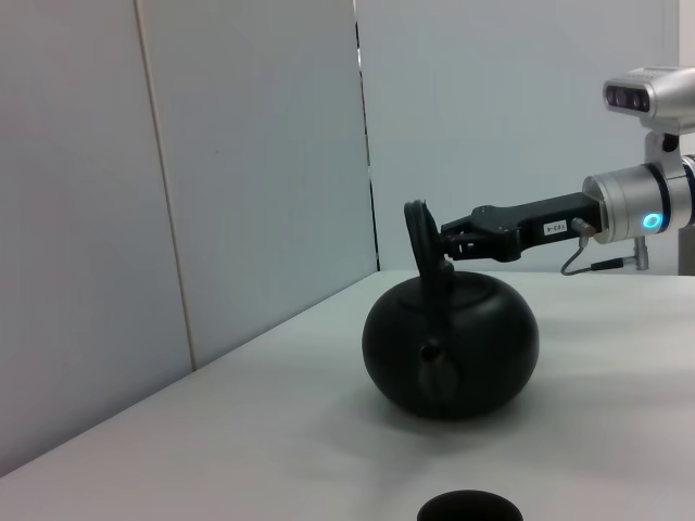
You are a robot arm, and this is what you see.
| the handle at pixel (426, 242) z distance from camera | 486 mm |
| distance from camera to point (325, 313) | 801 mm |
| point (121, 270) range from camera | 576 mm |
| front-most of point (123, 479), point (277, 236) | Point (123, 479) |
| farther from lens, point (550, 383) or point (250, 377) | Point (250, 377) |
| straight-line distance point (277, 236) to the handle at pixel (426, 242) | 311 mm |
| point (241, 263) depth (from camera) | 713 mm |
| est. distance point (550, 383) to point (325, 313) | 328 mm |
